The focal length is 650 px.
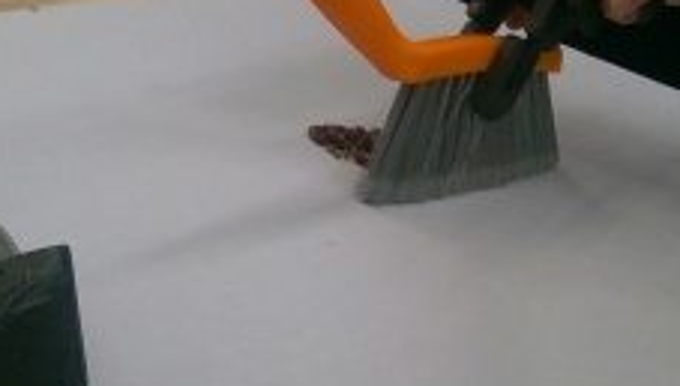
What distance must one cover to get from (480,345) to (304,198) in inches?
4.33

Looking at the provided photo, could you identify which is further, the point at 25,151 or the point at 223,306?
the point at 25,151

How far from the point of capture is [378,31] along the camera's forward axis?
288 millimetres

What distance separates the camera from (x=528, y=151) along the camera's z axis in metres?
0.374

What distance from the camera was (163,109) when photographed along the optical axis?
1.176 feet

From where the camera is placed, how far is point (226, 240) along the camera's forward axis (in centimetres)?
27.1

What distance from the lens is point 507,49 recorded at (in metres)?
0.327

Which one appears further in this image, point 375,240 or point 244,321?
point 375,240

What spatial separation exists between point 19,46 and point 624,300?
36.0 centimetres

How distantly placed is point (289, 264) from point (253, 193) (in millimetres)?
54

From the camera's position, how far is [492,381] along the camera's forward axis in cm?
23.2

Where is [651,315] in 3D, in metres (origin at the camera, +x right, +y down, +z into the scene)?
(0.139, 0.055, 0.287)

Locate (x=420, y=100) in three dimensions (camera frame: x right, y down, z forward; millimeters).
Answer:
(39, -44, 319)

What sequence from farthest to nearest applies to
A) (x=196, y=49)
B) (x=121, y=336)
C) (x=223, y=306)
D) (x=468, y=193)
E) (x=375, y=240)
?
(x=196, y=49) → (x=468, y=193) → (x=375, y=240) → (x=223, y=306) → (x=121, y=336)

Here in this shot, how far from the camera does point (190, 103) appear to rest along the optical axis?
37.0 centimetres

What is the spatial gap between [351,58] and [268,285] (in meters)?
0.271

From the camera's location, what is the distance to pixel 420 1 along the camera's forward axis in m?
0.645

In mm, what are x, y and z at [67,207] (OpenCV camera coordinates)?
(-113, 6, 267)

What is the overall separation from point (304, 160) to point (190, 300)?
12.4 centimetres

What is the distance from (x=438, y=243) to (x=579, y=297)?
0.067 metres

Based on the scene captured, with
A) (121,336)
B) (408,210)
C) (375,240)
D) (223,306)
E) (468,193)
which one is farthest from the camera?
(468,193)

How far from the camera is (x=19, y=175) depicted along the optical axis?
0.281 m

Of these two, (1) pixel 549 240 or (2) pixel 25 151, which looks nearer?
(2) pixel 25 151
